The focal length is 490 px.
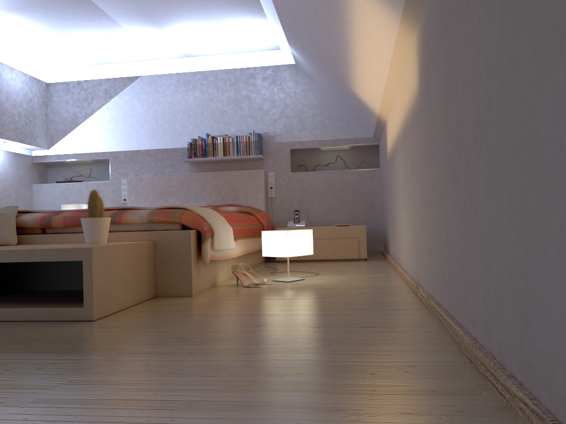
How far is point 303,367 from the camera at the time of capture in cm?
129

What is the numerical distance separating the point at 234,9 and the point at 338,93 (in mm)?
1301

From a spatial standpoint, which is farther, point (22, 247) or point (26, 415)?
point (22, 247)

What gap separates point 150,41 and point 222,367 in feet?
15.5

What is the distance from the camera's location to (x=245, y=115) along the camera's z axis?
571cm

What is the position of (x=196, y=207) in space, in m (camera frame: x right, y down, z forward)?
(-0.52, -0.03, 2.96)

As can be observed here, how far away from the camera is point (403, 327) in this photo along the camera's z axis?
5.67ft

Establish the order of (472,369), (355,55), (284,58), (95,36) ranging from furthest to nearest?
(284,58), (95,36), (355,55), (472,369)

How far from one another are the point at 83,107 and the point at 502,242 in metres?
5.89

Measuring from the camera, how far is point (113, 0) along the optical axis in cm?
431

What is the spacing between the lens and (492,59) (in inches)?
42.8

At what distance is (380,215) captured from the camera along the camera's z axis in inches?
216

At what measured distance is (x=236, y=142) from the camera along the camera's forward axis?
217 inches

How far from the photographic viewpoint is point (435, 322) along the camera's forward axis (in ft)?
5.89

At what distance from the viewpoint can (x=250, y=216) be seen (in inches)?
176

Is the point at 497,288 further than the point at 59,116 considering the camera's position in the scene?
No

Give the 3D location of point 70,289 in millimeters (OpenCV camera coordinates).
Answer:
(-1141, 414, 2632)

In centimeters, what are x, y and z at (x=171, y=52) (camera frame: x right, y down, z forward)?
(-129, -184, 565)

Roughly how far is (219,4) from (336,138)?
75.8 inches

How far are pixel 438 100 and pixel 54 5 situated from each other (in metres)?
3.94

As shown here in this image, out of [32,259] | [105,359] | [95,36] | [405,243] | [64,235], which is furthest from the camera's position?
[95,36]

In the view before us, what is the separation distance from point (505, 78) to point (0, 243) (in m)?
2.59

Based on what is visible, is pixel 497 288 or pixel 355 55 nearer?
pixel 497 288
